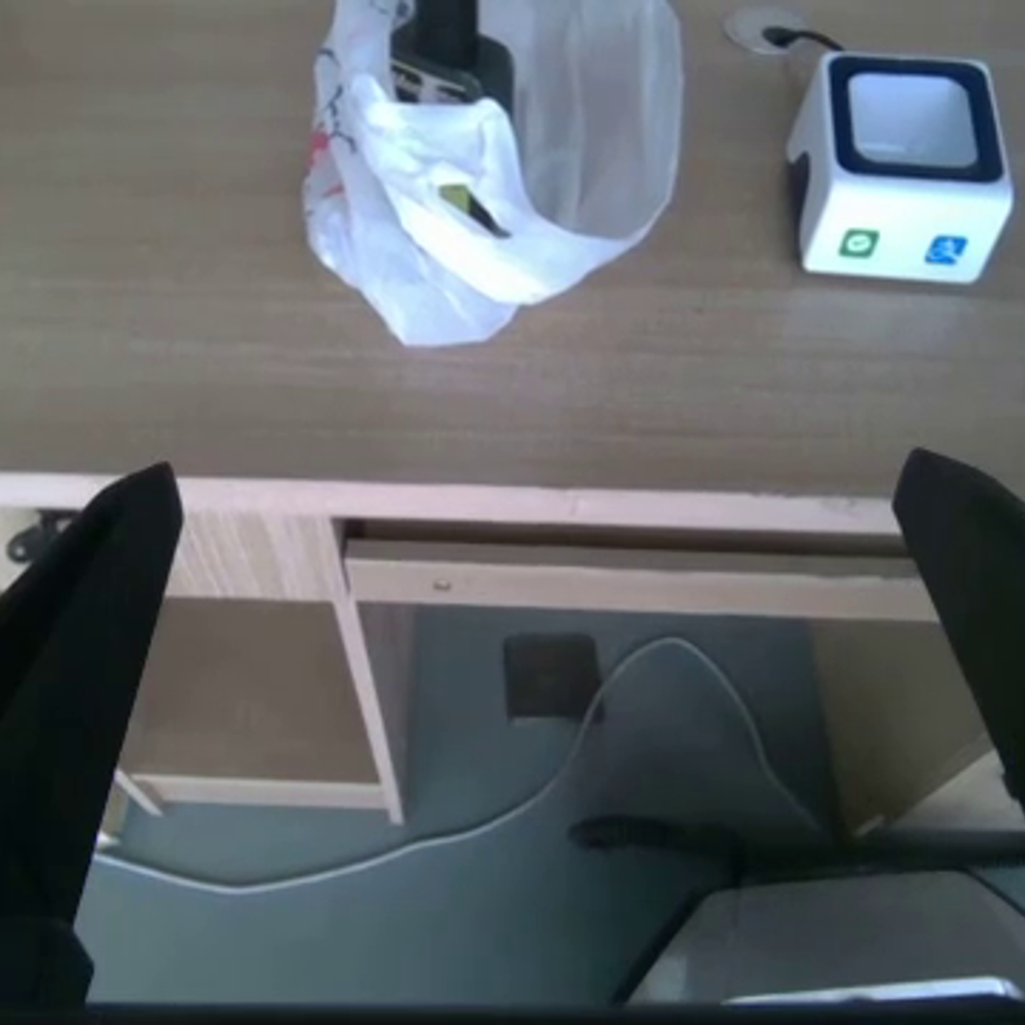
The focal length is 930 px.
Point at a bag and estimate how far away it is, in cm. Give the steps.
Location: (570, 175)
Edges: (308, 173), (676, 173)
Size in pixels = 676 - 308 = 368 px
Actual size ≈ 19.7 cm
Depth = focal length * actual size / size in pixels = 930 * 19.7 / 368 = 49.8 cm
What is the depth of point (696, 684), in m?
1.113
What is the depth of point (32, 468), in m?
0.436
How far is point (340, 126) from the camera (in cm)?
47.4
